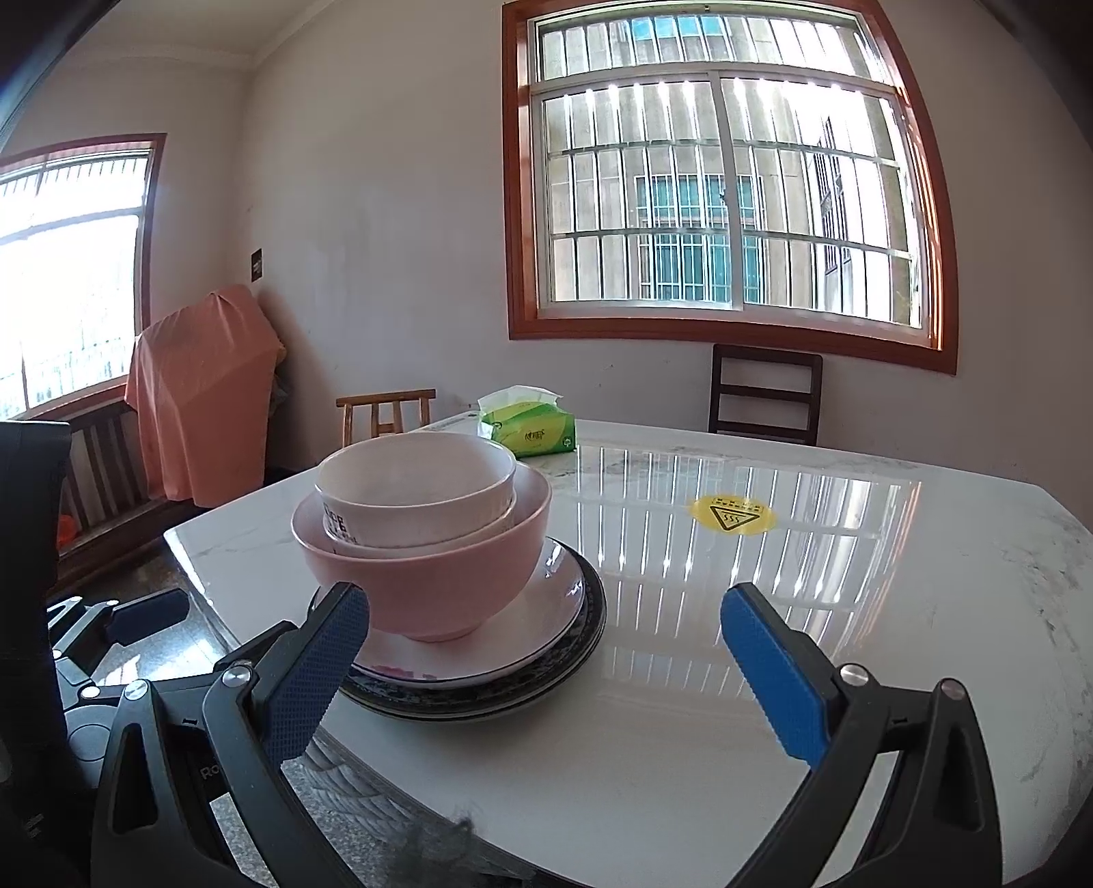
If a person carried the green tissue pack at (521,417) to the plain white ceramic bowl at (419,488), would they be moving it farther from the camera or closer to the camera?
closer
Does the green tissue pack at (521,417) lie closer to the camera than the pink bowl at (438,596), or farther from it?
farther
Determine if the round yellow sticker at (745,516) sits right or left of the plain white ceramic bowl at (419,488) in the picture.
right
I need the pink bowl at (438,596) at the round yellow sticker at (745,516). Do I move it left or right in the picture?
right
Would you say the green tissue pack at (521,417) is wider than 30 cm?
no
Seen from the camera, does the plain white ceramic bowl at (419,488) have to move closer or farther to get over to the round yellow sticker at (745,516)?
farther
The round yellow sticker at (745,516) is where the green tissue pack at (521,417) has to end up. Which way does it move, left or right?
right
As seen in the frame, should the green tissue pack at (521,417) be carried up or down to reach the pink bowl at (438,596)?
down
